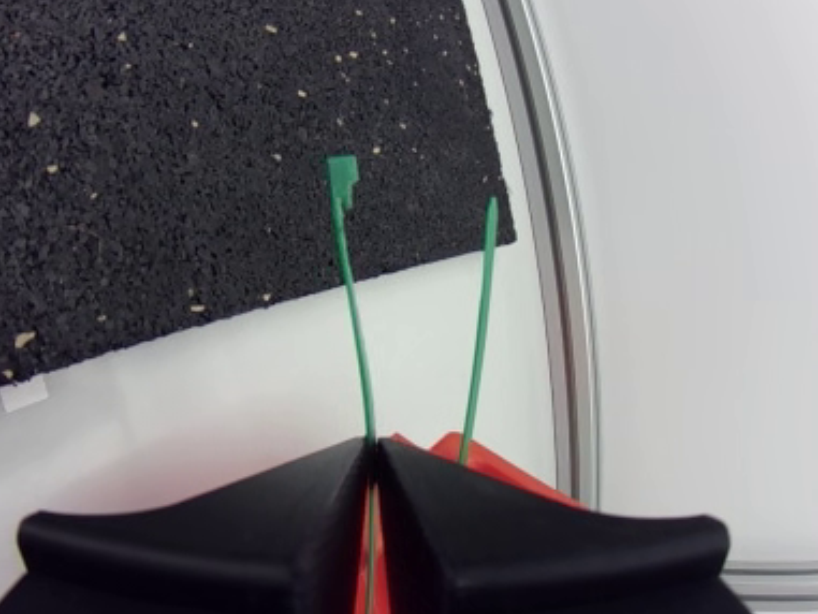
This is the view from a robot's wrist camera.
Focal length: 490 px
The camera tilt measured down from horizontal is 35°.
